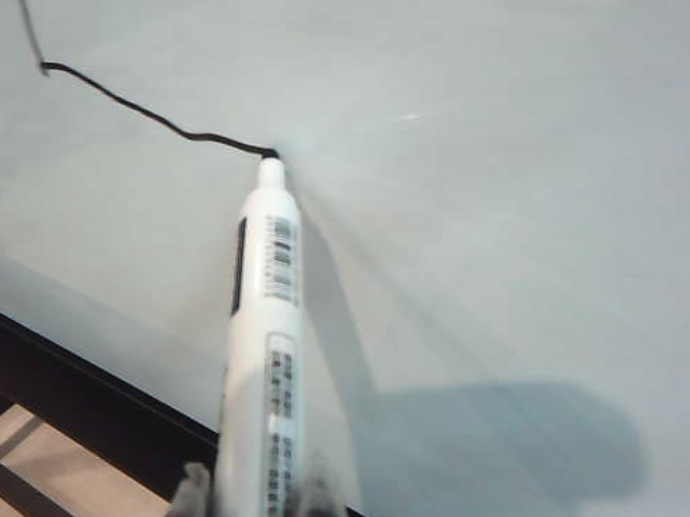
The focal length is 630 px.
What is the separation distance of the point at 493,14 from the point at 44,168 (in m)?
0.200

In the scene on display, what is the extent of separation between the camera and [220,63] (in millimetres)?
166

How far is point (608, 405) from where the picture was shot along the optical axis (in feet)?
0.540

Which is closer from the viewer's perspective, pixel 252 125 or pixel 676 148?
pixel 676 148

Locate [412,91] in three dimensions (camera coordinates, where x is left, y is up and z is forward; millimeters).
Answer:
(-15, 37, 140)

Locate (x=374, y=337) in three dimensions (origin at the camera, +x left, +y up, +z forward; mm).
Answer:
(-9, -24, 198)

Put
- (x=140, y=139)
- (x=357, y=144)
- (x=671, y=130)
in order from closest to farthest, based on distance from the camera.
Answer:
(x=671, y=130) < (x=357, y=144) < (x=140, y=139)

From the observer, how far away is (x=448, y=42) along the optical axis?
0.423 ft

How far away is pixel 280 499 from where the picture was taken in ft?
0.320

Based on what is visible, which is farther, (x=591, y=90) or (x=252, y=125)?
(x=252, y=125)

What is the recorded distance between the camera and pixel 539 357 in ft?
0.548

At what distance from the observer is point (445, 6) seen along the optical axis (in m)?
0.125

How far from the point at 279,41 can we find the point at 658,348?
0.368ft

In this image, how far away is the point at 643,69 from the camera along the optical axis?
11.3 cm

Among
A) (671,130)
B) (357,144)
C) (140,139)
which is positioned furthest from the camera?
(140,139)

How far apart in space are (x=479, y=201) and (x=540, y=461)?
3.46 inches

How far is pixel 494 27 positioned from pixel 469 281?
6.6 centimetres

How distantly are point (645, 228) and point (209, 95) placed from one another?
0.115 metres

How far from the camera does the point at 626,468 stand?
0.572ft

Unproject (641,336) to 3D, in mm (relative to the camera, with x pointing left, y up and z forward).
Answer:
(-66, -17, 147)

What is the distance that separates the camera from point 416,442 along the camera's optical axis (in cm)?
22.0

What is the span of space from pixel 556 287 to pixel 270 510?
8.7cm
